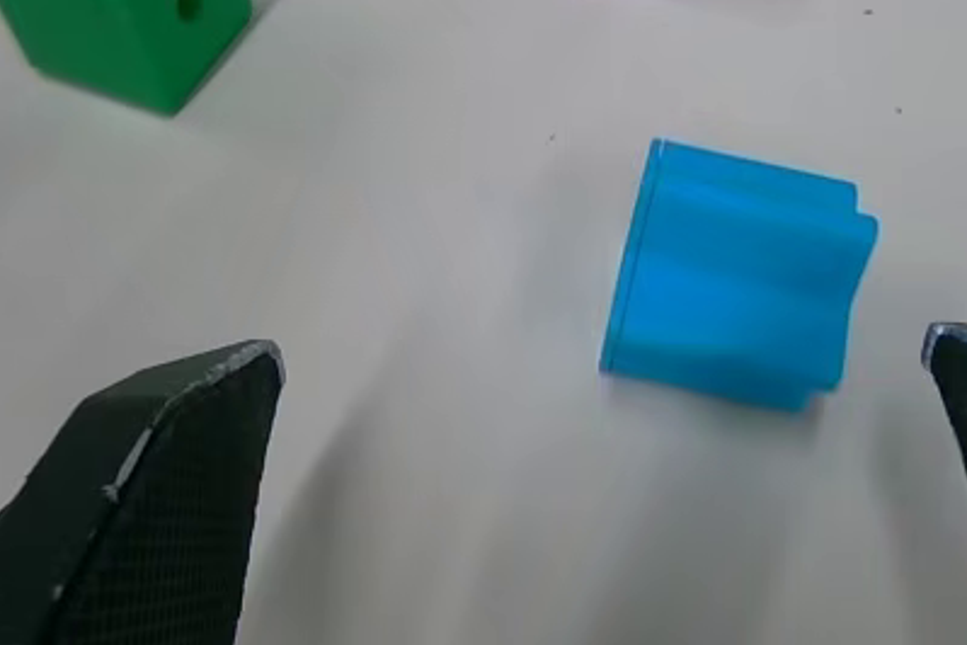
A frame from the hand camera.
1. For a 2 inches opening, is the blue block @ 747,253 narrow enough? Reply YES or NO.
YES
